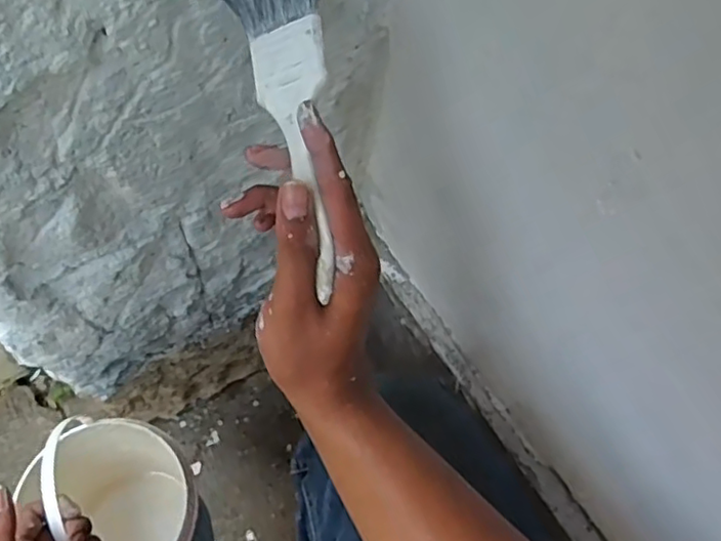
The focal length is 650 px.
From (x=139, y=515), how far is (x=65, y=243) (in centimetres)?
42.3

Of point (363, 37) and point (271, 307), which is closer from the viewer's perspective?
point (271, 307)

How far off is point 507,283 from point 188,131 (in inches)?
11.71

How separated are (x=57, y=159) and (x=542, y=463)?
0.57 meters

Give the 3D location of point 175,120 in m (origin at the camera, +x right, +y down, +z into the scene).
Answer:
(-0.136, -0.109, 0.462)

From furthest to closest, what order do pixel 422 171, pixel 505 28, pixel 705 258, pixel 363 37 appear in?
1. pixel 422 171
2. pixel 363 37
3. pixel 505 28
4. pixel 705 258

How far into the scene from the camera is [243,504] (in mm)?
1056

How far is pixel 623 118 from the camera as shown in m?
0.37

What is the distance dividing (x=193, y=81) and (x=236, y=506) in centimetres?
80.7

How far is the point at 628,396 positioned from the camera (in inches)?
20.03

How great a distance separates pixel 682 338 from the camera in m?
0.42

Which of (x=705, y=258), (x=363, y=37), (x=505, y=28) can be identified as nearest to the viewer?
(x=705, y=258)

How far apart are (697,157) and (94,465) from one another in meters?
0.70

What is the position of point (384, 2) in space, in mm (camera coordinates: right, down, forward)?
(15, -207, 515)

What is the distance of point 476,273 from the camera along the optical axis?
62.8 cm

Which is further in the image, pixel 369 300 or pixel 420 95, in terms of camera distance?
pixel 420 95

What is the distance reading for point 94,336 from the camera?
0.67 metres

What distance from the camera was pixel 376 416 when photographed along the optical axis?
0.40m

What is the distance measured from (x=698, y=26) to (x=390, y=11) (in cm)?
26.0

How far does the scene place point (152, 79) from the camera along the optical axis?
422 mm

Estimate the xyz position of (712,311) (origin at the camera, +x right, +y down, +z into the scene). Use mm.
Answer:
(190, 23, 390)

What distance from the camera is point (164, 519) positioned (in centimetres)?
78.3
